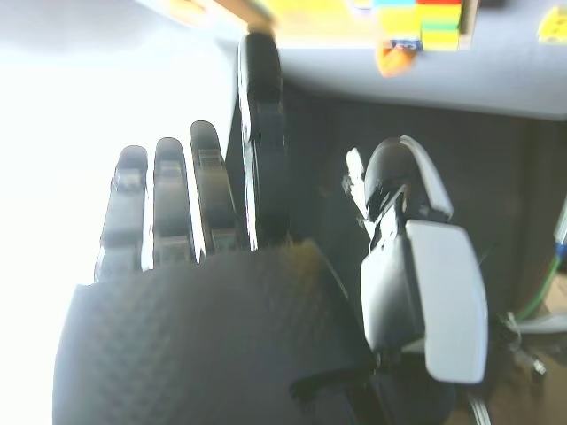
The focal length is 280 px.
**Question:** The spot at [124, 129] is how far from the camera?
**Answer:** 44.5 centimetres

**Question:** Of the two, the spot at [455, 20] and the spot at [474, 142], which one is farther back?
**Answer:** the spot at [474, 142]

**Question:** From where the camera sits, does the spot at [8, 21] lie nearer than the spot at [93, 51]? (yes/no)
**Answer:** yes

